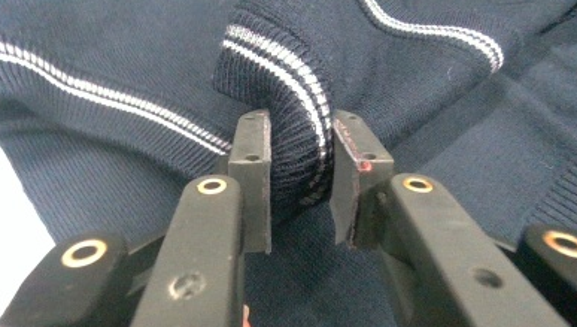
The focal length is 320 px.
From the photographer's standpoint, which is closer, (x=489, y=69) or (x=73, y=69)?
(x=73, y=69)

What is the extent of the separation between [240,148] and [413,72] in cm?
11.3

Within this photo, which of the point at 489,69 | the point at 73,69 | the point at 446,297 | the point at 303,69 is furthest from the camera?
the point at 489,69

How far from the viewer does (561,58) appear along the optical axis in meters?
0.19

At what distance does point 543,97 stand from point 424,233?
0.16m

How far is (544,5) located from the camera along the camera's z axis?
0.19m

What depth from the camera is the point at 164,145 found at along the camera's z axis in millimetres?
122

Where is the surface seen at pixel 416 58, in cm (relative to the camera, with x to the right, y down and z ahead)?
(6.6, -5.4, 16.6)

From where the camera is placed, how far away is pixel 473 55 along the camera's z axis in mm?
162

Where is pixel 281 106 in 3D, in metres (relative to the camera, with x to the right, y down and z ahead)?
(-0.003, -0.019, 0.107)

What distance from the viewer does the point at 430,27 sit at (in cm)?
17.3

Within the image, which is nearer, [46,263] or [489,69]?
[46,263]

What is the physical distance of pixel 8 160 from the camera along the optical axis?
122 millimetres

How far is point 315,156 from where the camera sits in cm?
10.3

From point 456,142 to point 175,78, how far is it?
14.1 centimetres

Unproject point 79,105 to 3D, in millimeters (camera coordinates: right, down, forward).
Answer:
(-86, -24, 129)

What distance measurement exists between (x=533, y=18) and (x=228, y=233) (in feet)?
0.71

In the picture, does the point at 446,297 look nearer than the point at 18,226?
Yes

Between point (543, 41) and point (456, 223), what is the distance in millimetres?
201

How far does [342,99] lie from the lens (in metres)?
0.15

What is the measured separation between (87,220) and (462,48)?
0.599 feet

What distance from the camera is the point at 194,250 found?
5.8 cm

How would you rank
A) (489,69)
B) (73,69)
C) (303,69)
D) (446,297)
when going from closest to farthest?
(446,297) < (303,69) < (73,69) < (489,69)
